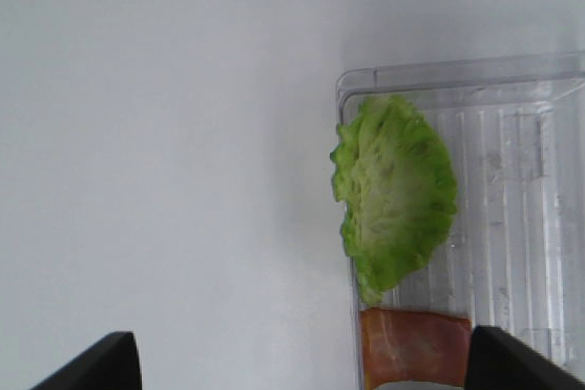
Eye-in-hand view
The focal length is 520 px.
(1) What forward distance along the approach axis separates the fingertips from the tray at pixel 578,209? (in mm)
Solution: 189 millimetres
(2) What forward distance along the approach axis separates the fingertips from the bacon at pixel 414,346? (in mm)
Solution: 166 millimetres
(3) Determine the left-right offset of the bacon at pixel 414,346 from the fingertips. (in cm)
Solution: right: 7.0 centimetres
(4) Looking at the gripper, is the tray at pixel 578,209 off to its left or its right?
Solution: right
